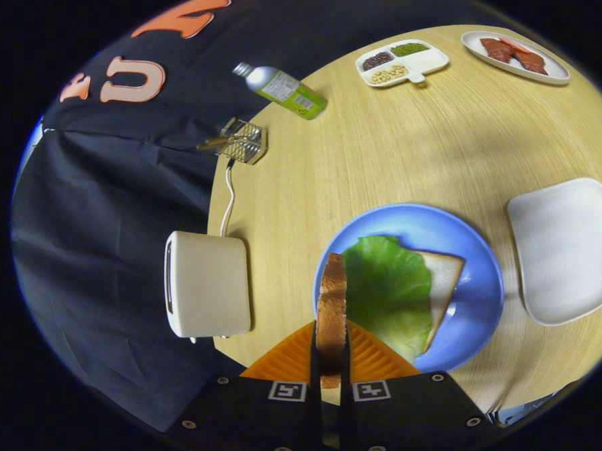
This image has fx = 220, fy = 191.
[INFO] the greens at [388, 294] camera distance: 187 mm.
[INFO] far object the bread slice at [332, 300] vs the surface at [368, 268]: The surface at [368, 268].
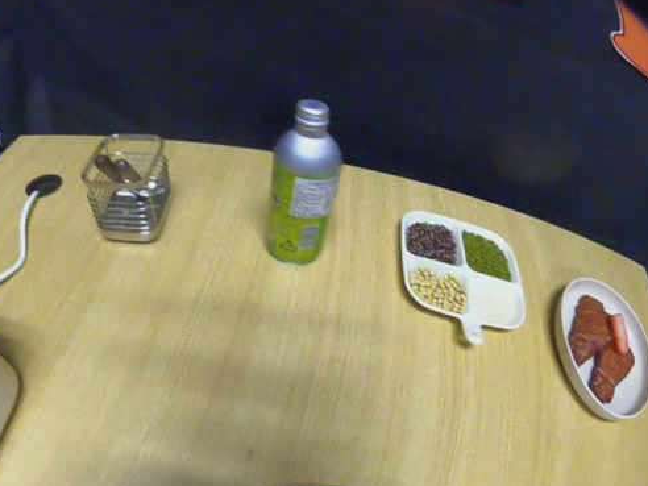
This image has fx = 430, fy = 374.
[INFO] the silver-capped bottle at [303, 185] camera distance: 402 mm.
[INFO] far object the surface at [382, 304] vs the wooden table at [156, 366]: The surface at [382, 304].
